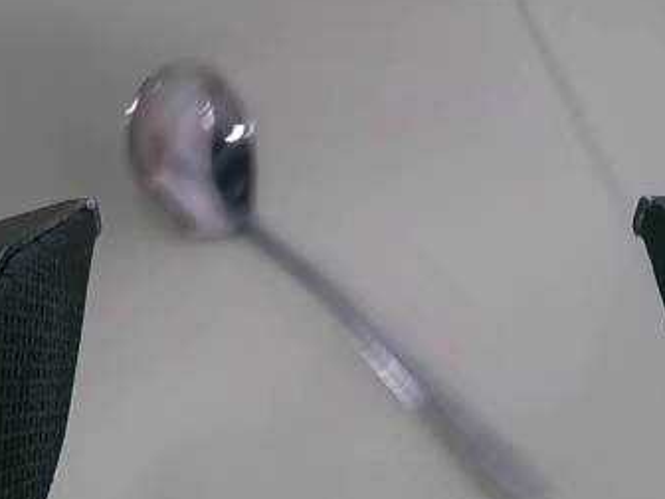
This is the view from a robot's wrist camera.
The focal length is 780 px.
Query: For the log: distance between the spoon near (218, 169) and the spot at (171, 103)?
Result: Approximately 23 millimetres.
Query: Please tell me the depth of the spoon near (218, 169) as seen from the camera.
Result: Maybe 214 millimetres.
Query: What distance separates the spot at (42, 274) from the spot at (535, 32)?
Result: It's about 289 millimetres.
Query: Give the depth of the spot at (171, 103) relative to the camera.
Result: The camera is 215 millimetres from the spot at (171, 103).
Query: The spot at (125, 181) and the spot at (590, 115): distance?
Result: Around 206 millimetres, point to point.
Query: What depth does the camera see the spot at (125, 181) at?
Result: 207 millimetres or so.
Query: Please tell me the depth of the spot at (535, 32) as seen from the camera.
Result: I'd say 328 millimetres.
